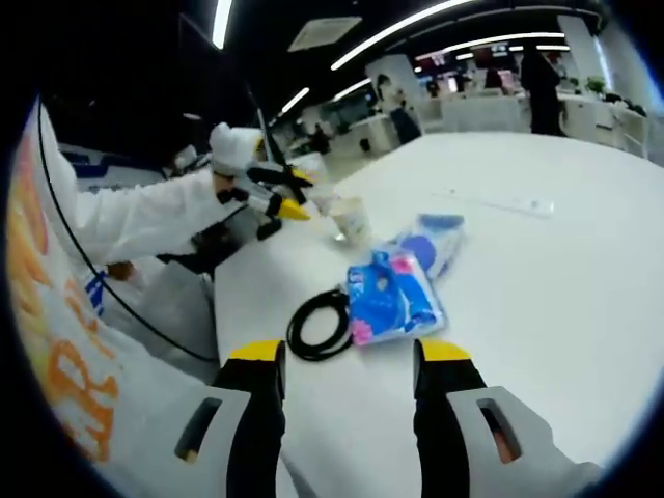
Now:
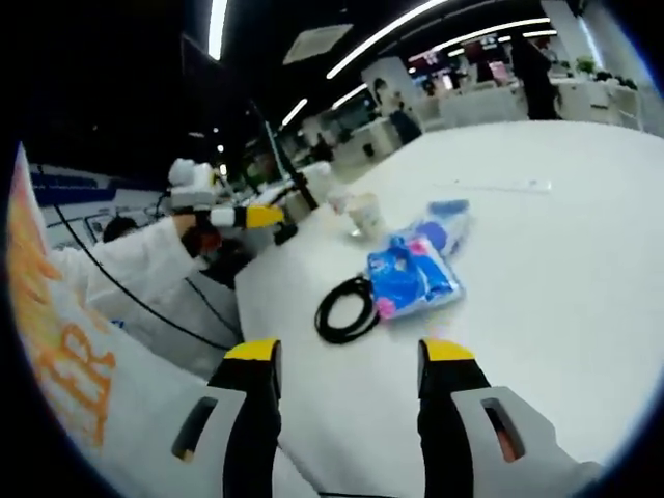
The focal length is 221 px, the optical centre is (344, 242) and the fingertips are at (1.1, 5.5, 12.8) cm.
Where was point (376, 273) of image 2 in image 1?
[354, 289]
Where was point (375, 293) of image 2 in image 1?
[351, 310]
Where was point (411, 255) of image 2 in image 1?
[394, 274]
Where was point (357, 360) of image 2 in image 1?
[328, 381]
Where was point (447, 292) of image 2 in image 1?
[429, 321]
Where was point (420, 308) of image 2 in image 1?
[397, 337]
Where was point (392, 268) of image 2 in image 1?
[372, 286]
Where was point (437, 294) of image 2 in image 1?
[418, 322]
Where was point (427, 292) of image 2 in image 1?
[408, 319]
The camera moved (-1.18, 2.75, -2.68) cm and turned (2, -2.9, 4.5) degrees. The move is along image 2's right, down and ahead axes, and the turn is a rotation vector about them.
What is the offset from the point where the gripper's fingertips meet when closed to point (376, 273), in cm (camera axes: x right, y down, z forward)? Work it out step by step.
Same point in image 1: (354, 289)
Lens distortion: small
With the camera's turn undone = (354, 289) rotated by (-2, 2.9, -4.5) degrees = (369, 296)
Shift in y = 296 - 273 = 23 px
Pixels from centre = 296 - 242 = 54 px
Depth = (focal length × move down - pixels from centre × move ahead) / shift = (221 × 2.75 - 54 × (-2.68)) / 23 = (607.75 - (-144.72)) / 23 = 752.47 / 23 = 32.7 cm
Right of the camera = (x - centre x) × depth / focal length = (376 - 344) × 32.7 / 221 = 4.7 cm
Down from the camera = (y - centre y) × depth / focal length = (273 - 242) × 32.7 / 221 = 4.6 cm
Offset = (right, down, depth) - fingertips = (4.7, 4.6, 32.7) - (1.1, 5.5, 12.8) = (3.6, -0.9, 19.9) cm
Between the fingers? no
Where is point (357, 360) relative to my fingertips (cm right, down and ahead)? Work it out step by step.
Same point in image 1: (328, 381)
Lens distortion: too large to triangulate
Depth ≈ 24.7 cm
Right of the camera ≈ 1.6 cm
Down from the camera ≈ 14.7 cm
Offset = (right, down, depth) - fingertips = (1.6, 14.7, 24.7) - (1.1, 5.5, 12.8) = (0.5, 9.2, 11.9) cm
Between the fingers? no
